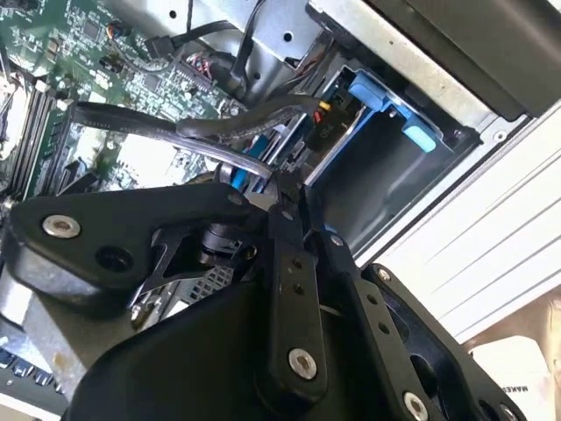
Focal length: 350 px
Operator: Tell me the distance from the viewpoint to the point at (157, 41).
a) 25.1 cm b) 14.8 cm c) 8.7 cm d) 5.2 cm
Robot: a
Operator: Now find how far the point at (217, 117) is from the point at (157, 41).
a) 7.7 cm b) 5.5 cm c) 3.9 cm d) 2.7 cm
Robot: a
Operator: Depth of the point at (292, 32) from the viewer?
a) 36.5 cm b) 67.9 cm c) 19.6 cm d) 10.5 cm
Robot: c
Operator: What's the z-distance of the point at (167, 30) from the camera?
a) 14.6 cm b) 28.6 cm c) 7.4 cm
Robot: b
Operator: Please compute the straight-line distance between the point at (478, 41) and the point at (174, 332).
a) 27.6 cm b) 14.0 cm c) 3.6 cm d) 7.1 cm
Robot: b
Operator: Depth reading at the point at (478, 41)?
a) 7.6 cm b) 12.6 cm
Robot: b
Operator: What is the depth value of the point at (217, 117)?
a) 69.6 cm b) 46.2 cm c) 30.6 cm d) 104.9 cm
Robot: c
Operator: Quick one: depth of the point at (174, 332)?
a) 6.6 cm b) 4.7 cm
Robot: a
